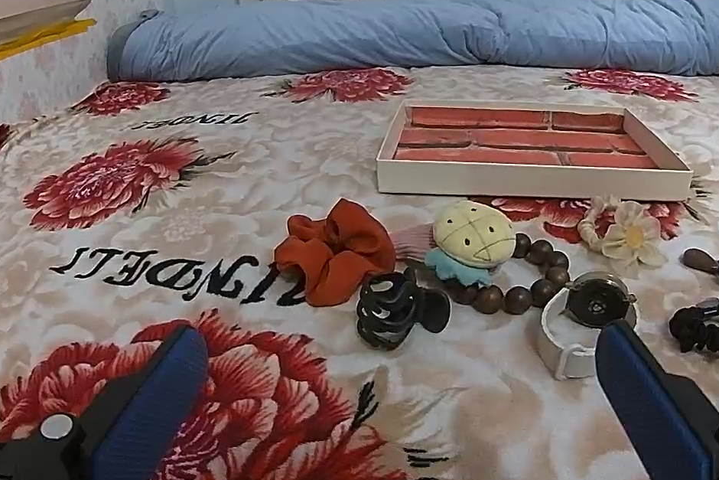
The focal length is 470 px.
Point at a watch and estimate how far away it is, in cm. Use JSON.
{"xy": [596, 300], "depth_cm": 28.6}
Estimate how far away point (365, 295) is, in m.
0.282
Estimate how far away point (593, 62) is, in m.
0.994
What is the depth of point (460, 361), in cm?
27.1
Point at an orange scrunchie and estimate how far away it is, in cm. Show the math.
Location: (341, 248)
Endpoints: (301, 270), (375, 220)
Size in the image = √((375 − 301)² + (270 − 220)²) = 89 px
Actual size ≈ 6.4 cm
Distance = focal length × actual size / size in the image = 470 × 6.4 / 89 = 33.8 cm
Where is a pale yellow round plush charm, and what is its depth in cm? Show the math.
Location: (468, 230)
Endpoints: (434, 223), (514, 246)
Size in the image = √((514 − 434)² + (246 − 223)²) = 83 px
Actual size ≈ 6.0 cm
Distance = focal length × actual size / size in the image = 470 × 6.0 / 83 = 34.0 cm
